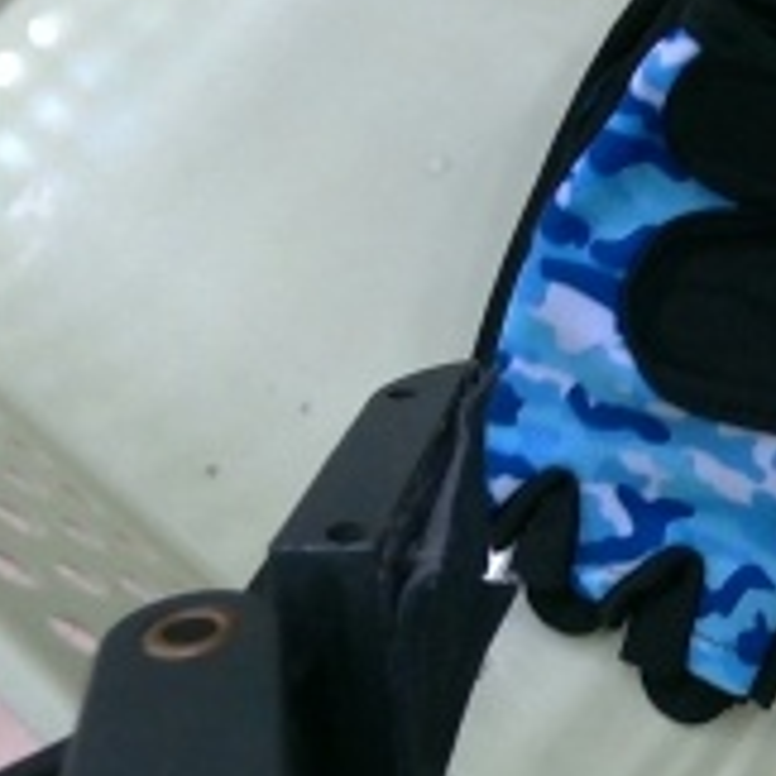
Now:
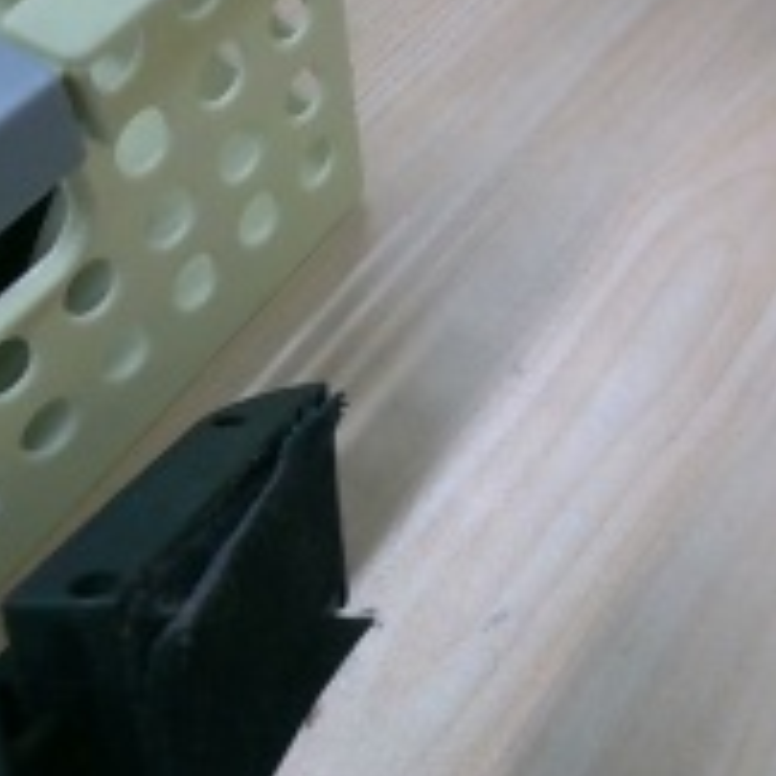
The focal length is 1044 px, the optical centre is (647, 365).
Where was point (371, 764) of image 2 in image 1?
out of view
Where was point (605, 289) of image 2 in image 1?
out of view
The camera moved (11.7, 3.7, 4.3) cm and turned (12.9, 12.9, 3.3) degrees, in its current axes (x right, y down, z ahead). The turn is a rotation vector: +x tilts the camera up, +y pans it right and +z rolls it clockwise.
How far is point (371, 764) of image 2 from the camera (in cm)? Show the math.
Match in image 1: out of view, so can't triangulate
Estimated depth ≈ 14.5 cm
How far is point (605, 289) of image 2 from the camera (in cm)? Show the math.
Match in image 1: out of view, so can't triangulate
Estimated depth ≈ 19.4 cm
